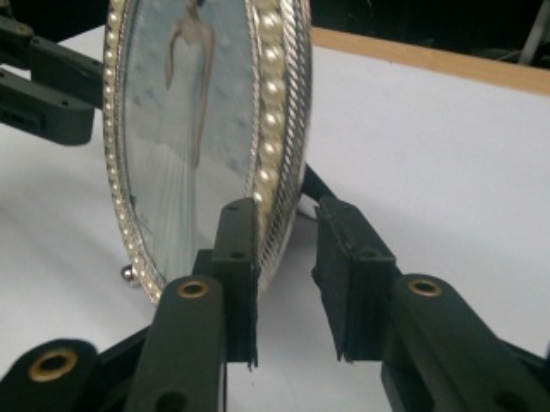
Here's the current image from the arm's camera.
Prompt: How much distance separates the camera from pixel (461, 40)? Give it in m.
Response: 1.474

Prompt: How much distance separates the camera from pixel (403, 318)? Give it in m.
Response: 0.067

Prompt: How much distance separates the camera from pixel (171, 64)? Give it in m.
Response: 0.141

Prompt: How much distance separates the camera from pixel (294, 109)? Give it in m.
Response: 0.091

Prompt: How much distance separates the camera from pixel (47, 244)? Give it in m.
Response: 0.224

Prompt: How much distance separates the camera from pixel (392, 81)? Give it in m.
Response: 0.352

